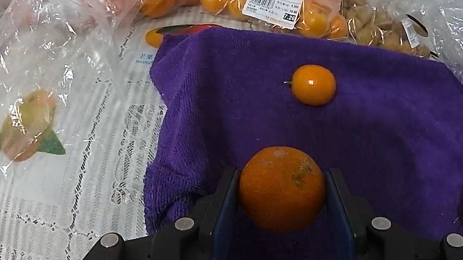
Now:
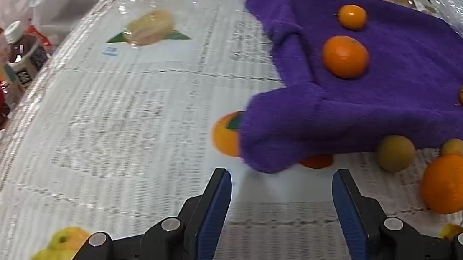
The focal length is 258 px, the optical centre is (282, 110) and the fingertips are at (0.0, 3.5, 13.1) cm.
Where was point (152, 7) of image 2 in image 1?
[34, 86]
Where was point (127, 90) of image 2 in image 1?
[6, 245]
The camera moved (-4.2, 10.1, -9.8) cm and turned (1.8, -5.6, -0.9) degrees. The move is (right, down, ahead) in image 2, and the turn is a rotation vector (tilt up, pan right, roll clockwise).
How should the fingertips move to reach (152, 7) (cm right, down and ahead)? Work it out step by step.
Same point in image 1: (34, 86)
Lens distortion: too large to triangulate
Depth ≈ 23.8 cm
Right of the camera ≈ -14.1 cm
Down from the camera ≈ -11.2 cm
From the fingertips = (right, down, depth) − fingertips = (-14.1, -11.2, 23.8) − (0.0, 3.5, 13.1) = (-14.1, -14.7, 10.7) cm
Between the fingers? no
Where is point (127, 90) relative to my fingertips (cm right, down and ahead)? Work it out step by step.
Same point in image 1: (6, 245)
Lens distortion: too large to triangulate
Depth ≈ 17.9 cm
Right of the camera ≈ -12.4 cm
Down from the camera ≈ -1.6 cm
From the fingertips = (right, down, depth) − fingertips = (-12.4, -1.6, 17.9) − (0.0, 3.5, 13.1) = (-12.4, -5.1, 4.8) cm
Between the fingers? no
